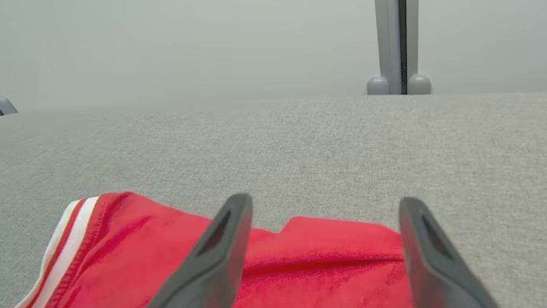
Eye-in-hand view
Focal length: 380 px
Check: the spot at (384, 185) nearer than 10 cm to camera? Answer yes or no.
no
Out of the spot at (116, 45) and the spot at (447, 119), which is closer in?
the spot at (447, 119)
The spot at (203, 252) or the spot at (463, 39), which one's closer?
the spot at (203, 252)
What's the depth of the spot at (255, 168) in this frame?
30.9 cm
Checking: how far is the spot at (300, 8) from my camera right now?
63.1 cm
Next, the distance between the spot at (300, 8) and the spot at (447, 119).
39.7 cm
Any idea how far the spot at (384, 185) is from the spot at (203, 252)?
19.1 cm
